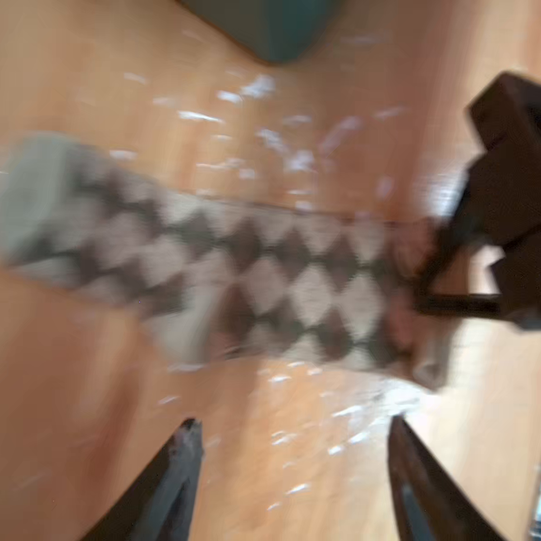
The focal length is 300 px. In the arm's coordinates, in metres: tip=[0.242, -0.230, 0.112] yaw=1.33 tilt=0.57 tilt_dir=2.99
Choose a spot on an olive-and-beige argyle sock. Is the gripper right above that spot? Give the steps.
Olive-and-beige argyle sock: pixel (224, 262)
Where the gripper would land: (294, 364)
Gap right in the picture ~ -0.046 m
Gap up in the picture ~ 0.060 m
Picture right, in the arm's axes = (cos(yaw), sin(yaw)) = (cos(1.33), sin(1.33)) = (0.238, 0.971)
Picture up, in the arm's axes = (-sin(yaw), cos(yaw)) = (-0.971, 0.238)
Move = gap right * picture right + gap up * picture up = -0.046 * (0.238, 0.971) + 0.060 * (-0.971, 0.238) = (-0.069, -0.030) m
Goal = tip + move = (0.242, -0.230) + (-0.069, -0.030) = (0.173, -0.260) m
Distance to move = sqrt((-0.069)**2 + (-0.030)**2) = 0.075 m
Lined up (within 0.02 m)? 0.075 >= 0.02, so no
